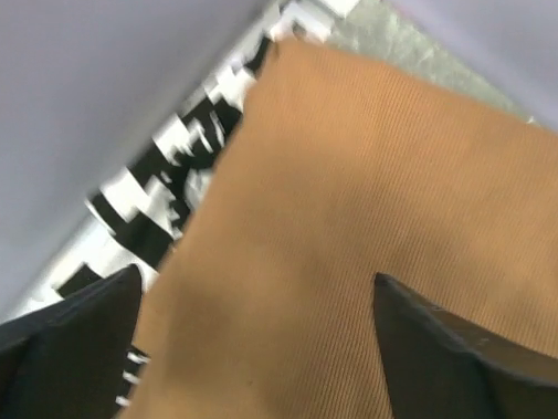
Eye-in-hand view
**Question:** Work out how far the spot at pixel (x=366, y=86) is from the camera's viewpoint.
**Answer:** I'd say 20.3 cm.

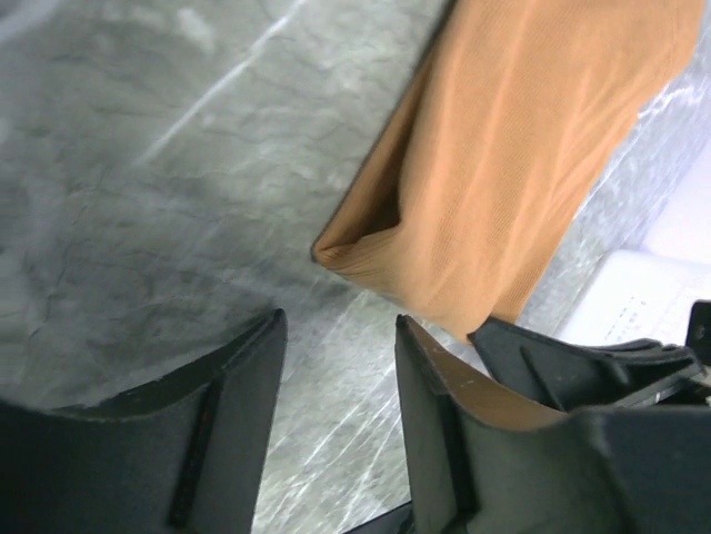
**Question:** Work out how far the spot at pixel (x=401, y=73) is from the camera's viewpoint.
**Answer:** I'd say 13.6 cm.

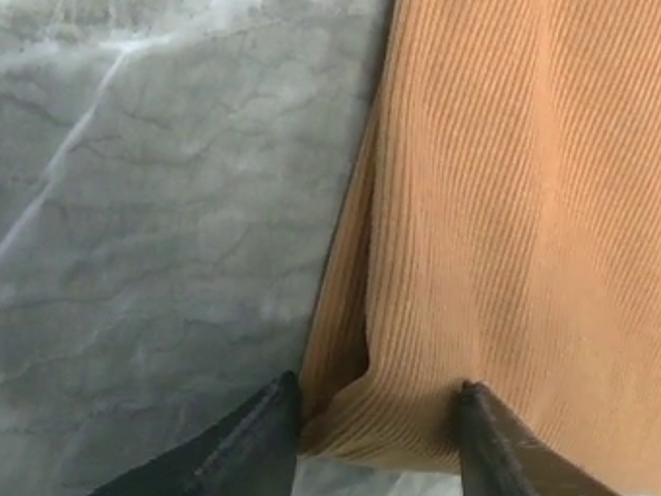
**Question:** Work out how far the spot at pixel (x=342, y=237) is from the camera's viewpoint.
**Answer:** I'd say 14.9 cm.

